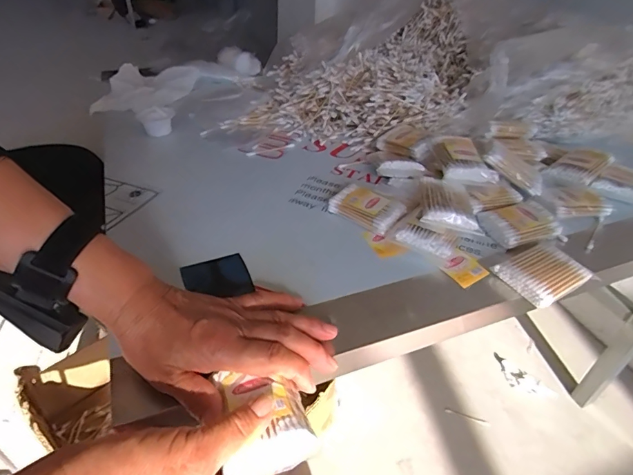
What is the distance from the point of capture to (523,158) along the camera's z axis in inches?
21.28

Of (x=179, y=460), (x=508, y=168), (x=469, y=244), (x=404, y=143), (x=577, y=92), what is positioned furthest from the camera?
(x=577, y=92)

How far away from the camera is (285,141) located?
618mm

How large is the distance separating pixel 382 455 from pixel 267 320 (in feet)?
1.736

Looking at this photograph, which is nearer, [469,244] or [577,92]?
[469,244]

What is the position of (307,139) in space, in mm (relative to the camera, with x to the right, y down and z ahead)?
(-14, -148, 629)

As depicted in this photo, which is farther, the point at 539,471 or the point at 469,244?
the point at 539,471

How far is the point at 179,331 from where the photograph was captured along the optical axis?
0.293 m

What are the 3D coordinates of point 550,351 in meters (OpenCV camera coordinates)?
(0.504, 0.244, 0.901)

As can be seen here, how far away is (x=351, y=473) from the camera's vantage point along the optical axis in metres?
0.699

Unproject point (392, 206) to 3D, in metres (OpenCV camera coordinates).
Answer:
(0.085, -0.034, 0.467)

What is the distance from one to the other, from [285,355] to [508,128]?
451 mm

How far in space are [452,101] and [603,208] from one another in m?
0.256

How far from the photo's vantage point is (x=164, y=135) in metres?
0.640

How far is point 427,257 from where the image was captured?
42.2 centimetres

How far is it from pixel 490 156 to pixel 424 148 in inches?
3.07

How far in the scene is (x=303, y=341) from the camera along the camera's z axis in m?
0.314

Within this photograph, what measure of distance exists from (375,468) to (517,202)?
0.501m

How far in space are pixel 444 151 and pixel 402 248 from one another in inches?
5.83

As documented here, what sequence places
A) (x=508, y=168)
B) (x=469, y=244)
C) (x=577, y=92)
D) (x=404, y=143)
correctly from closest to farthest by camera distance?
(x=469, y=244) → (x=508, y=168) → (x=404, y=143) → (x=577, y=92)

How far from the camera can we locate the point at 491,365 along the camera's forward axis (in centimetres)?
86.7

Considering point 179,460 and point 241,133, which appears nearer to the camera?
point 179,460

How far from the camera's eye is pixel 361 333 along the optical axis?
35.2 centimetres
